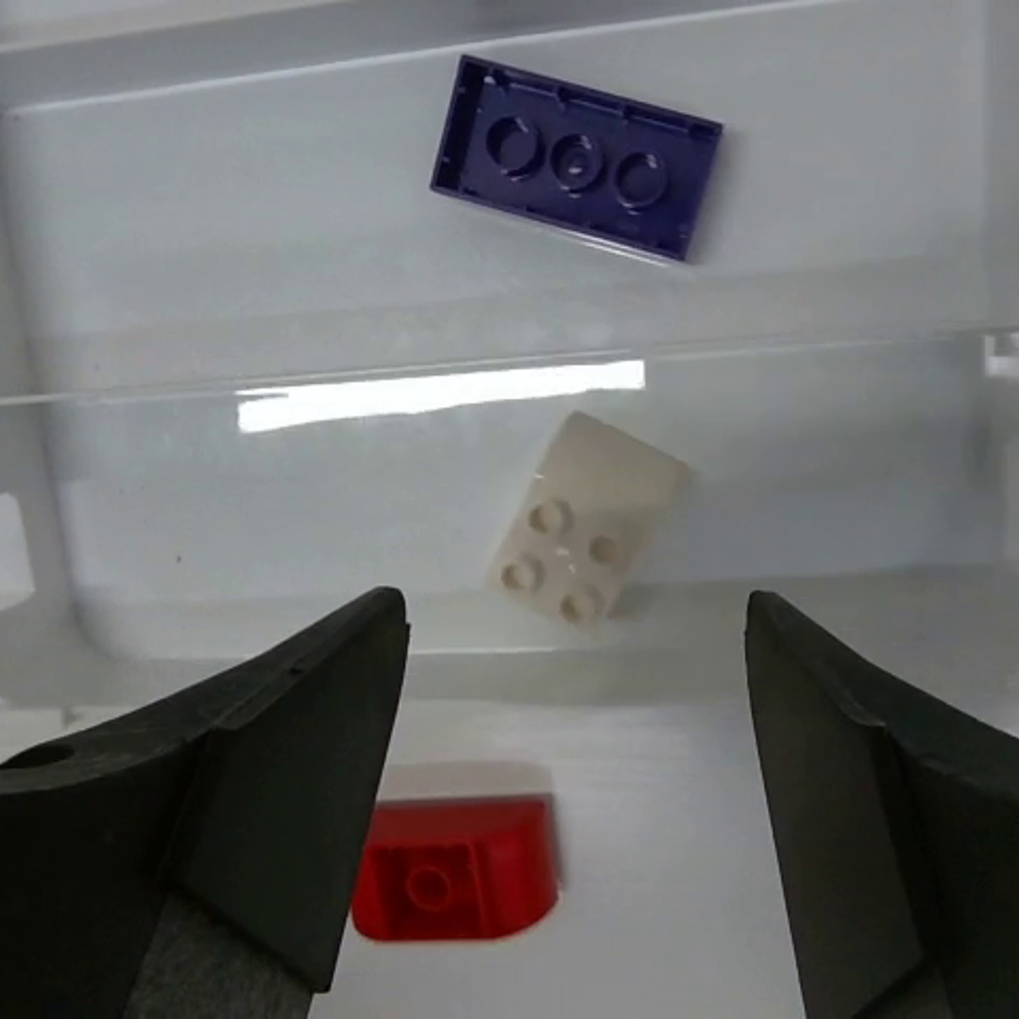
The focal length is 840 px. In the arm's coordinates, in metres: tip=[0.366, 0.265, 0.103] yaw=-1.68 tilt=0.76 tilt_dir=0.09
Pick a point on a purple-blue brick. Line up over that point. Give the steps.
Purple-blue brick: at (578, 158)
Where the gripper would land: (622, 555)
Offset right in the image ≈ -0.012 m
Offset up in the image ≈ 0.094 m
Image right, in the arm's axes = (cos(yaw), sin(yaw)) = (cos(-1.68), sin(-1.68)) = (-0.109, -0.994)
Image up, in the arm's axes = (-sin(yaw), cos(yaw)) = (0.994, -0.109)
Move = offset right × image right + offset up × image up = -0.012 × (-0.109, -0.994) + 0.094 × (0.994, -0.109) = (0.095, 0.002) m
New position = tip + move = (0.366, 0.265) + (0.095, 0.002) = (0.461, 0.267) m
Distance to move = √(0.095² + 0.002²) = 0.095 m
Lined up before moving (within 0.02 m)? 0.095 ≥ 0.02, so no
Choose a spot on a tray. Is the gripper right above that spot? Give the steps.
Tray: at (164, 277)
Where the gripper would land: (622, 555)
Offset right in the image ≈ -0.128 m
Offset up in the image ≈ 0.070 m
Image right, in the arm's axes = (cos(yaw), sin(yaw)) = (cos(-1.68), sin(-1.68)) = (-0.109, -0.994)
Image up, in the arm's axes = (-sin(yaw), cos(yaw)) = (0.994, -0.109)
Move = offset right × image right + offset up × image up = -0.128 × (-0.109, -0.994) + 0.070 × (0.994, -0.109) = (0.084, 0.120) m
New position = tip + move = (0.366, 0.265) + (0.084, 0.120) = (0.450, 0.385) m
Distance to move = √(0.084² + 0.120²) = 0.146 m
Lined up (within 0.02 m)? 0.146 ≥ 0.02, so no
